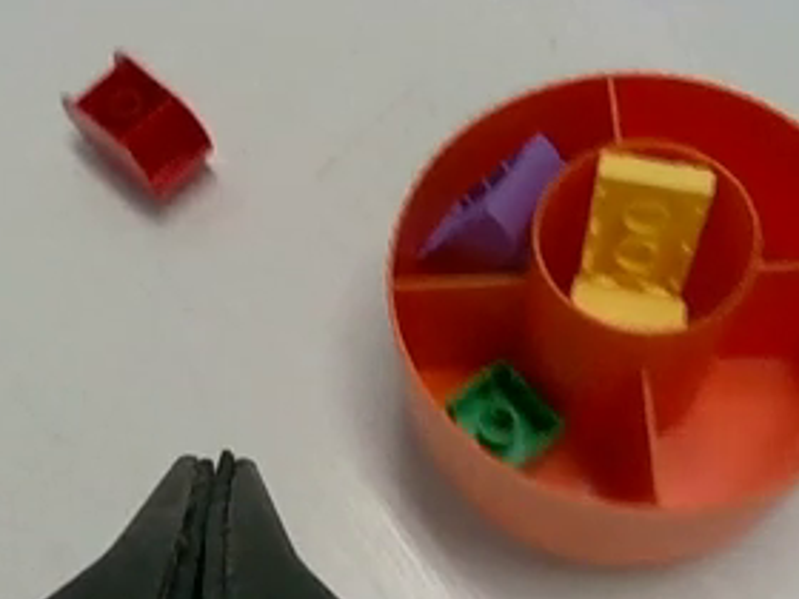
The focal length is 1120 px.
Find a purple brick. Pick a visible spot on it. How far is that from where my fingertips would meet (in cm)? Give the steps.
Where the fingertips would meet: at (215, 483), depth ≈ 14.9 cm
Purple brick: at (480, 229), depth ≈ 33.7 cm
Forward = object depth - fingertip depth = 33.7 - 14.9 = 18.8 cm
Right of the fingertips ≈ 7.2 cm
Down from the fingertips ≈ -5.6 cm
Straight-line distance = √(forward² + right² + down²) = √(18.8² + 7.2² + (-5.6)²) = 20.9 cm
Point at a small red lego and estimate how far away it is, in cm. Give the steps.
Pixel: (126, 115)
Edges: (97, 83), (190, 176)
Apparent size = √((190 - 97)² + (176 - 83)²) = 132 px
Real size ≈ 5.5 cm
Depth = focal length · real size / apparent size = 1120 · 5.5 / 132 = 46.7 cm
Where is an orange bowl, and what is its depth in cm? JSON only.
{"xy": [697, 426], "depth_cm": 39.2}
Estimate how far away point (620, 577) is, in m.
0.393
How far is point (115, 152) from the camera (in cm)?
46.5
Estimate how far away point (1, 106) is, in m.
0.523
